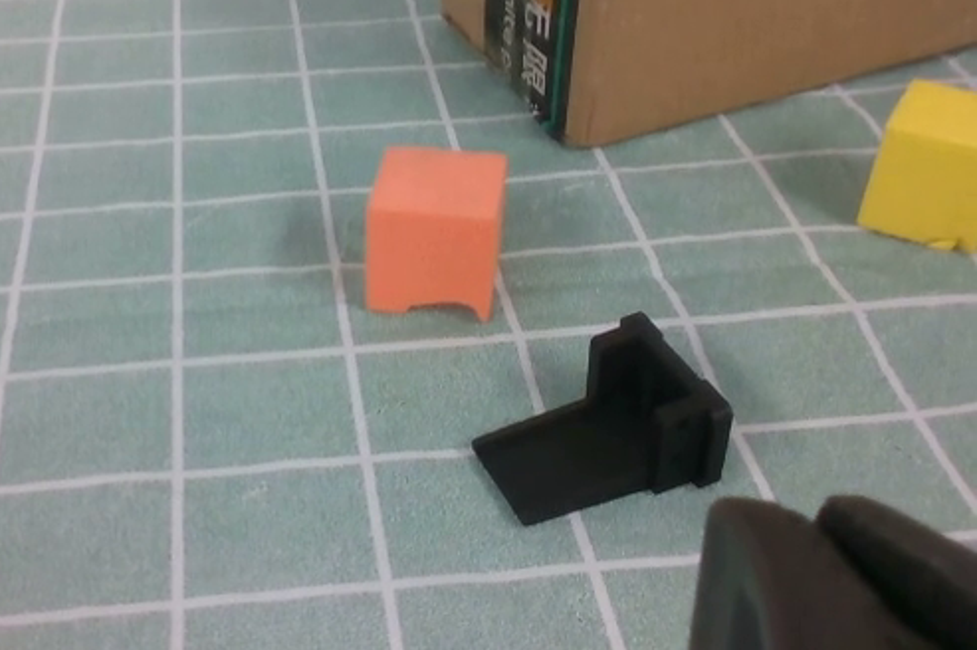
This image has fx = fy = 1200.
The true width of the orange cube at <436, 228> is 0.04 metres.
The straight-line distance between the yellow cube at <922, 165> and the small black L-shaped bracket at <611, 421> is 0.13 metres.
The photo places the small black L-shaped bracket at a depth of 0.31 metres.
